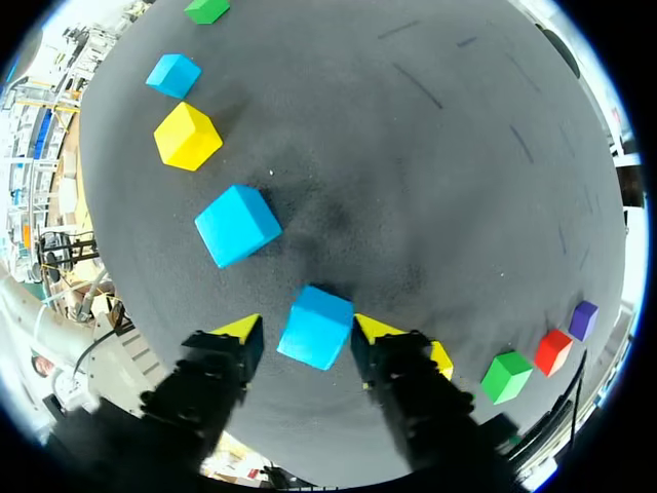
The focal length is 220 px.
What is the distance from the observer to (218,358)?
0.214 feet

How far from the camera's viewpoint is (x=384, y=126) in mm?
107

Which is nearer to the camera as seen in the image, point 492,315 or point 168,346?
point 492,315

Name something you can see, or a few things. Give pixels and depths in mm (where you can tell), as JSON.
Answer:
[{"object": "red cube", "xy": [553, 351]}, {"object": "purple cube", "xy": [583, 319]}, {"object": "green cube", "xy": [206, 8]}, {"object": "yellow cube", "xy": [188, 136], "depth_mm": 97}, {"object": "blue cube", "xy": [316, 328], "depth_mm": 95}]

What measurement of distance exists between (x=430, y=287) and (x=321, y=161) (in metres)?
0.10

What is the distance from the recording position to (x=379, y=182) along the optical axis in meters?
0.11

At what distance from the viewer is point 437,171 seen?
0.343ft

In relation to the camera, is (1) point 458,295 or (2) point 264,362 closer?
(1) point 458,295

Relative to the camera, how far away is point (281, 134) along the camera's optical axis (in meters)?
0.12

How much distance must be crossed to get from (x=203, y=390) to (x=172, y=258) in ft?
0.40

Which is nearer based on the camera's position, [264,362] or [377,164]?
[377,164]

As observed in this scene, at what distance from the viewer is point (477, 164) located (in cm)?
9.9

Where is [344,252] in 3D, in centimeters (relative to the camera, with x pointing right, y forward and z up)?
(1.7, 11.9, -0.8)

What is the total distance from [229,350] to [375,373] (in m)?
0.06

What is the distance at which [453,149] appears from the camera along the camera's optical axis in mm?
101

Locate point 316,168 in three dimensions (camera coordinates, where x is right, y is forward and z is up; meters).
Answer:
(0.002, 0.117, 0.039)

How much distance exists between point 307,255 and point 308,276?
0.01 m

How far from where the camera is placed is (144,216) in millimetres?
145
